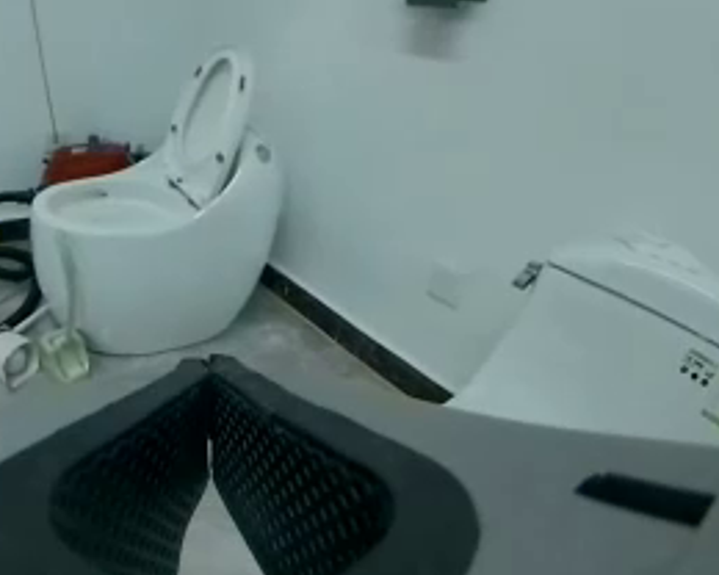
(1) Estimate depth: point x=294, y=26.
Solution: 1101 millimetres
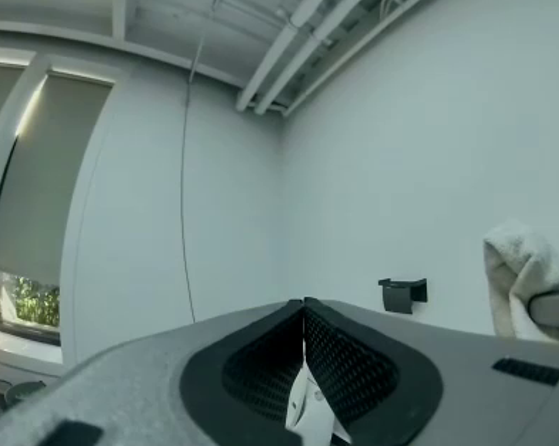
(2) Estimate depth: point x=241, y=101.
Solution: 1620 millimetres
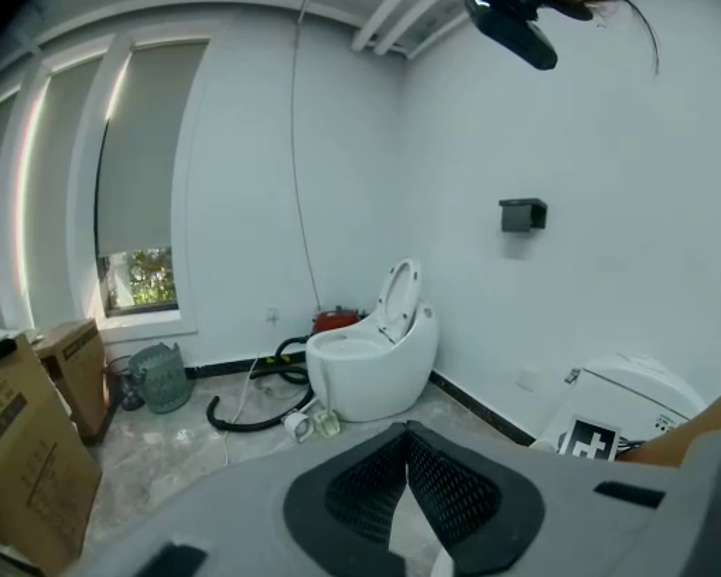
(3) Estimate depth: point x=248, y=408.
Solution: 1043 millimetres
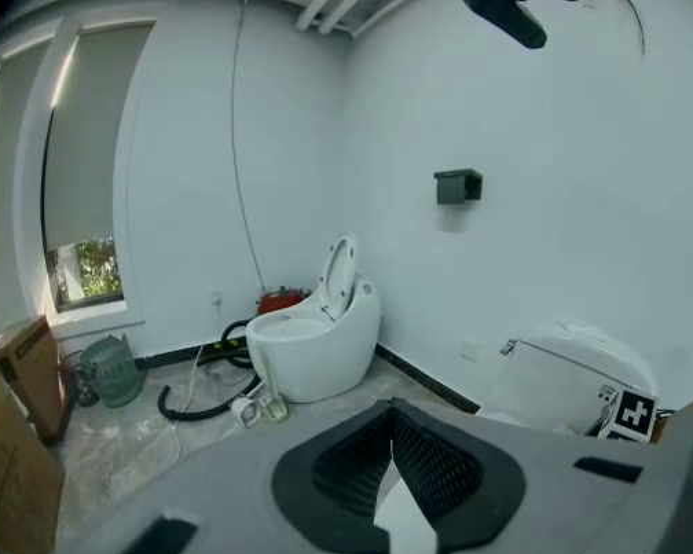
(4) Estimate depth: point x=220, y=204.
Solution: 1254 millimetres
